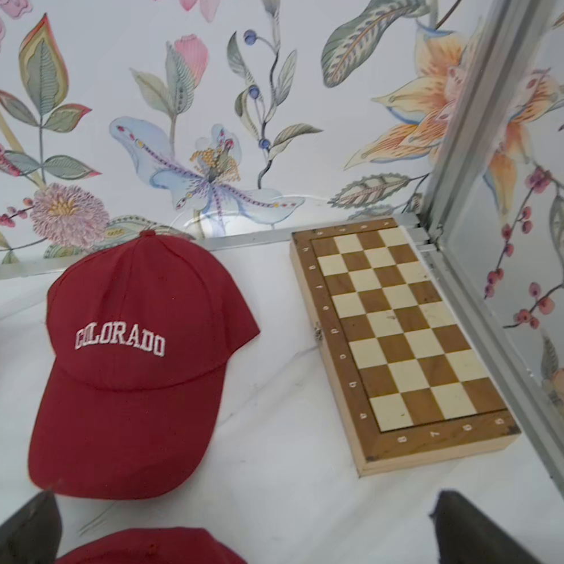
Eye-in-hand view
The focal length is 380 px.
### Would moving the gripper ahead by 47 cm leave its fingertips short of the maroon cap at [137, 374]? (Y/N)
N

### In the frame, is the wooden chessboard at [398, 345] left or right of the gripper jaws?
Right

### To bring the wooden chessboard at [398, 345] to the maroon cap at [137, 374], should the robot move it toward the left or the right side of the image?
Left

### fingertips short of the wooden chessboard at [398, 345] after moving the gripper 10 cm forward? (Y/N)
Y

